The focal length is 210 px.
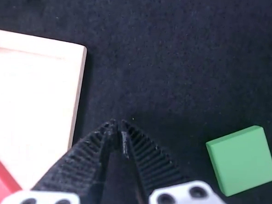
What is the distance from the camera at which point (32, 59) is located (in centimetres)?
13.0

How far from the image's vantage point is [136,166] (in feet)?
0.31

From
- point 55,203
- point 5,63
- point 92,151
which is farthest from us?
point 5,63

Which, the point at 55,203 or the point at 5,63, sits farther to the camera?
the point at 5,63

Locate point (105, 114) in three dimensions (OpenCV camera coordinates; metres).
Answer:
(-0.020, 0.008, 0.135)

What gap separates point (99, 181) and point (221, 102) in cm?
9.4

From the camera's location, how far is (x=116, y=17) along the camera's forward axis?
0.437 feet

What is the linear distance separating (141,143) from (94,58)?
63 millimetres

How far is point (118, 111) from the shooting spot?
0.445 ft

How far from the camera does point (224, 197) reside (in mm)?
142

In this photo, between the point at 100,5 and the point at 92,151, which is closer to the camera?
the point at 92,151

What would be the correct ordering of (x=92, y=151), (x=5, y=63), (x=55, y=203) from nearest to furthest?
(x=55, y=203), (x=92, y=151), (x=5, y=63)

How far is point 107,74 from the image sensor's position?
0.13 m

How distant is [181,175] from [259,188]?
89 mm

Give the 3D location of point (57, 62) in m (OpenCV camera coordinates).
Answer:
(-0.049, -0.024, 0.130)

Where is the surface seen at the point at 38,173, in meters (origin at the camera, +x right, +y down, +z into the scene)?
(-0.062, 0.045, 0.134)

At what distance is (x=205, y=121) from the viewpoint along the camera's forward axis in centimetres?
13.9

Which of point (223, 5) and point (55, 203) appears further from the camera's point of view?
point (223, 5)

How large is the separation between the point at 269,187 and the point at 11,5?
20.7 centimetres

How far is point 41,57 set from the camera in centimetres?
13.0

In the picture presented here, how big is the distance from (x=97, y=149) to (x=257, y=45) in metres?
0.12

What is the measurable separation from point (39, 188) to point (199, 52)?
11.7cm

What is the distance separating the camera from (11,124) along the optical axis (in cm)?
13.1
